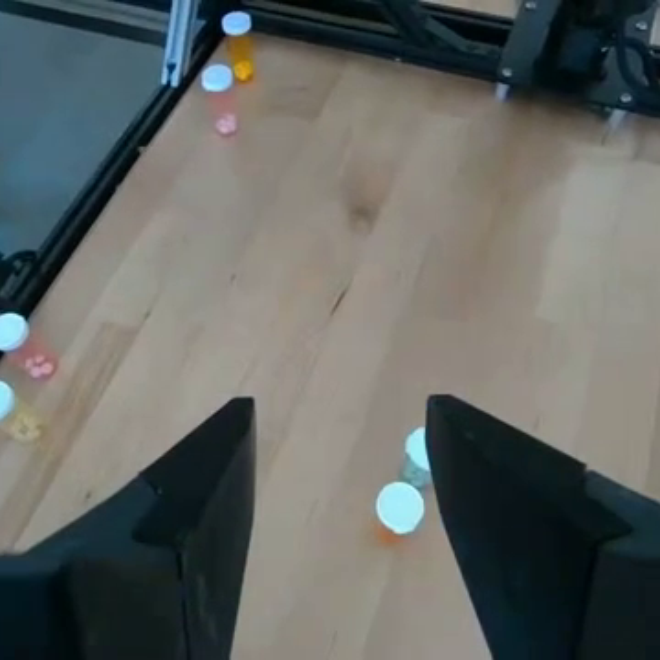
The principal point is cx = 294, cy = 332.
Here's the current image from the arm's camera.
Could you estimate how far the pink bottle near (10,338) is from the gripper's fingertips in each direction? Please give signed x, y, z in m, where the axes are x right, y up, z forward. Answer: (-0.206, 0.009, 0.298)
